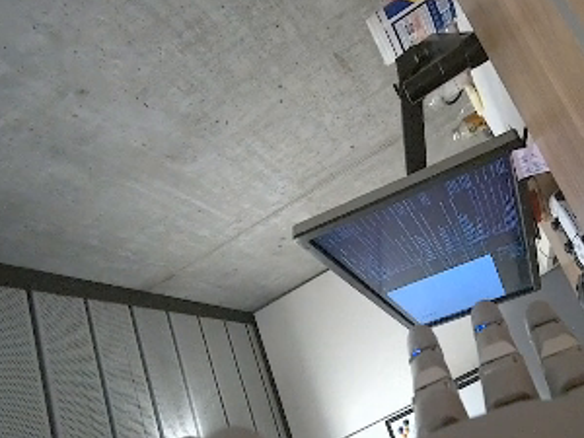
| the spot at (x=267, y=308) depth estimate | 9 feet |
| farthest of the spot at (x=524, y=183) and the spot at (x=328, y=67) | the spot at (x=328, y=67) |
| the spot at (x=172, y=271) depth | 7 feet |
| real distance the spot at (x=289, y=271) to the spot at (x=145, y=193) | 3 feet |
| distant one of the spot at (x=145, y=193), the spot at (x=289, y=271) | the spot at (x=289, y=271) |
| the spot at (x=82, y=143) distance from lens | 5 feet |
